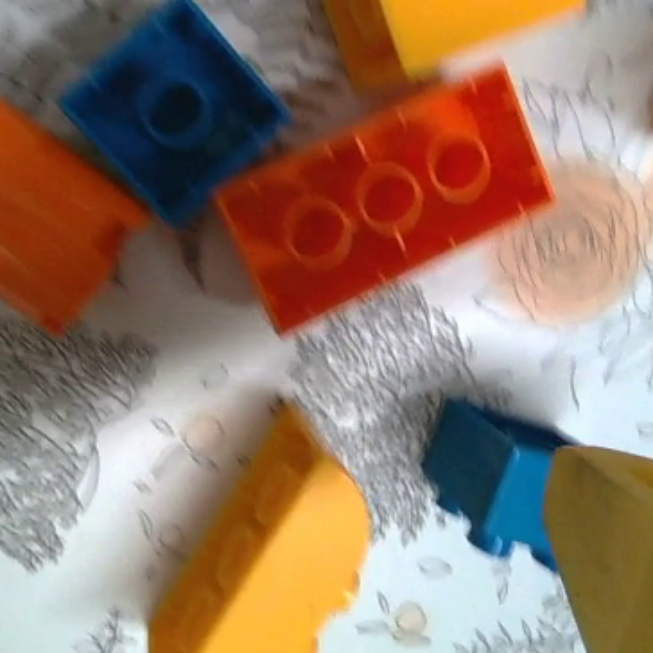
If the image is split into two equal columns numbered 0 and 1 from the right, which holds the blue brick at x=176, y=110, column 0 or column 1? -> Column 1.
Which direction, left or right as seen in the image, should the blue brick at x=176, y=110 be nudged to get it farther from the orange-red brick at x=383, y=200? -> Left.
